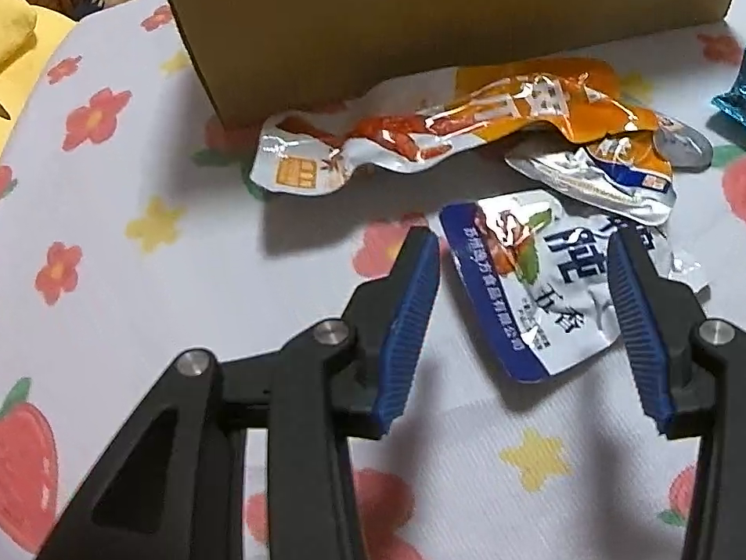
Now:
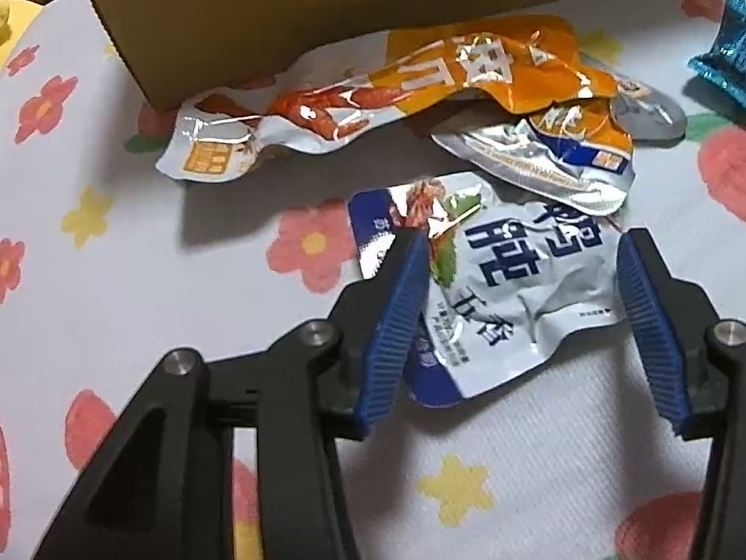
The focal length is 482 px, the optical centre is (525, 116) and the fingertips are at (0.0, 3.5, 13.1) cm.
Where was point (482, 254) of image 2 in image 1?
[560, 256]
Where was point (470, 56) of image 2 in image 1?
[533, 92]
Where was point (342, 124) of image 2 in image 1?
[424, 148]
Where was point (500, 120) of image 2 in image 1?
[562, 148]
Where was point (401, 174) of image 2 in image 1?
[481, 191]
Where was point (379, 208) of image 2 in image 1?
[466, 219]
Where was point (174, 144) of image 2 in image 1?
[261, 159]
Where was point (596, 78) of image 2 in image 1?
[641, 114]
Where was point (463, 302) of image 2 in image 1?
[543, 297]
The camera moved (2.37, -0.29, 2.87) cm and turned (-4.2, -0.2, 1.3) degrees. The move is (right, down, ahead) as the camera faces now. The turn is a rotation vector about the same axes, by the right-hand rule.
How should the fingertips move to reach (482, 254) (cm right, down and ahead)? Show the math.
Same point in image 1: (560, 256)
Lens distortion: small
Without the rotation = (560, 256) rotated by (4.2, 0.2, -1.3) degrees = (564, 218)
Shift in x = 564 − 482 = 82 px
Pixels from centre = 564 − 525 = 39 px
Depth = (focal length × move right − pixels from centre × move ahead) ÷ shift = (482 × 2.37 − 39 × 2.87) ÷ 82 = (1142.34 − 111.93) ÷ 82 = 1030.41 ÷ 82 = 12.6 cm
Right of the camera = (x − centre x) × depth ÷ focal length = (482 − 525) × 12.6 ÷ 482 = -1.1 cm
Down from the camera = (y − centre y) × depth ÷ focal length = (254 − 116) × 12.6 ÷ 482 = 3.6 cm
Offset = (right, down, depth) − fingertips = (-1.1, 3.6, 12.6) − (0.0, 3.5, 13.1) = (-1.1, 0.1, -0.5) cm
Would the fingertips close on that exact spot? yes
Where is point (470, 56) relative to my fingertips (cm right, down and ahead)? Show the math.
Same point in image 1: (533, 92)
Lens distortion: small
Without the rotation = (533, 92) rotated by (4.2, 0.2, -1.3) degrees = (534, 56)
Shift in x = 534 − 470 = 64 px
Pixels from centre = 534 − 525 = 9 px
Depth = (focal length × move right − pixels from centre × move ahead) ÷ shift = (482 × 2.37 − 9 × 2.87) ÷ 64 = (1142.34 − 25.83) ÷ 64 = 1116.51 ÷ 64 = 17.4 cm
Right of the camera = (x − centre x) × depth ÷ focal length = (470 − 525) × 17.4 ÷ 482 = -2.0 cm
Down from the camera = (y − centre y) × depth ÷ focal length = (56 − 116) × 17.4 ÷ 482 = -2.2 cm
Offset = (right, down, depth) − fingertips = (-2.0, -2.2, 17.4) − (0.0, 3.5, 13.1) = (-2.0, -5.7, 4.3) cm
Would the fingertips close on that exact spot? no
